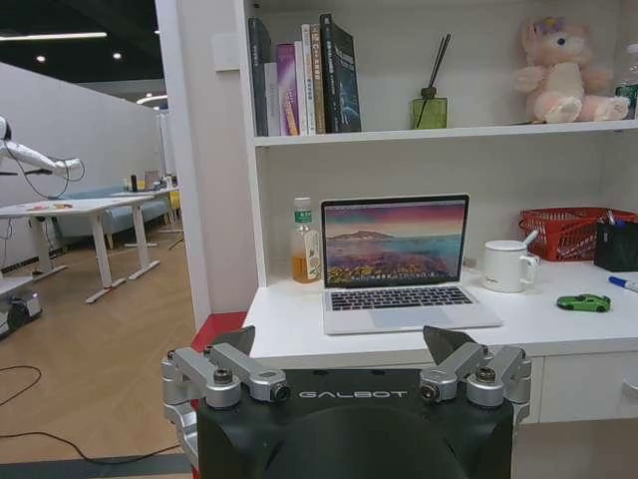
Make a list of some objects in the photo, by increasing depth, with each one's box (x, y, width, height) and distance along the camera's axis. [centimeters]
- white table: [246, 262, 392, 160], 62.6 cm
- green toy car: [557, 294, 54, 18], 71.7 cm
- white mug: [481, 240, 58, 52], 81.1 cm
- silver laptop: [322, 195, 180, 139], 84.4 cm
- book: [301, 24, 15, 111], 86.8 cm
- book: [310, 24, 16, 110], 86.8 cm
- book: [294, 41, 14, 95], 87.8 cm
- book: [248, 17, 24, 119], 88.1 cm
- book: [276, 44, 23, 92], 88.2 cm
- book: [264, 63, 17, 73], 89.8 cm
- black pen holder: [594, 223, 44, 49], 90.1 cm
- book: [320, 14, 42, 119], 91.9 cm
- clear water bottle: [291, 197, 30, 86], 92.8 cm
- pink teddy bear: [515, 18, 114, 106], 95.6 cm
- red plastic basket: [519, 208, 119, 53], 98.5 cm
- green reed diffuser: [410, 34, 42, 96], 104.4 cm
- white table: [0, 196, 160, 107], 322.0 cm
- white table: [111, 187, 72, 47], 515.2 cm

